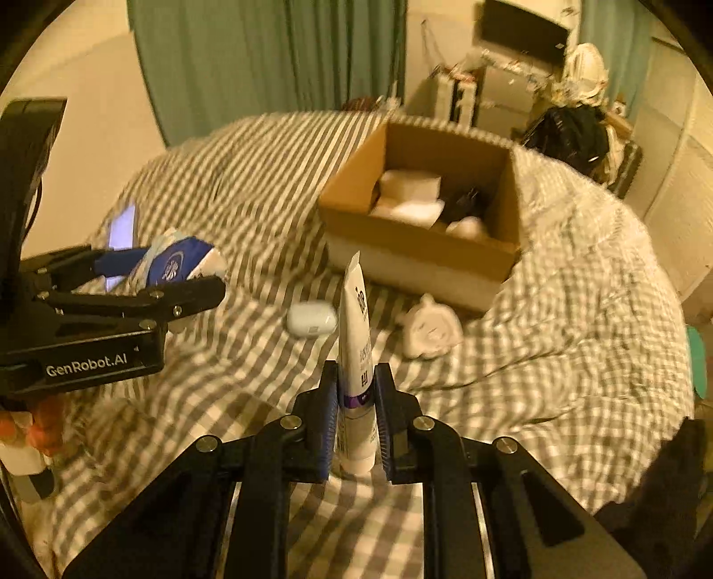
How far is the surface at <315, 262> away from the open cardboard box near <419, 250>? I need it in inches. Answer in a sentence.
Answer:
The distance from the surface at <315, 262> to the open cardboard box near <419, 250> is 5.8 inches.
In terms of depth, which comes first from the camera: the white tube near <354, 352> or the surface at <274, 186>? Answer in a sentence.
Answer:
Checking the white tube near <354, 352> against the surface at <274, 186>, the one with less depth is the white tube near <354, 352>.
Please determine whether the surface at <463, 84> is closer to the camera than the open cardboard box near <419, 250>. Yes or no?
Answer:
No.
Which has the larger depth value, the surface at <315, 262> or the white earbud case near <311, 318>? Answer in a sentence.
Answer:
Between the surface at <315, 262> and the white earbud case near <311, 318>, the object deeper in the scene is the surface at <315, 262>.
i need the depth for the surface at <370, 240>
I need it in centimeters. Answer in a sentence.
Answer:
The distance between the lens and the surface at <370, 240> is 24.3 centimeters.
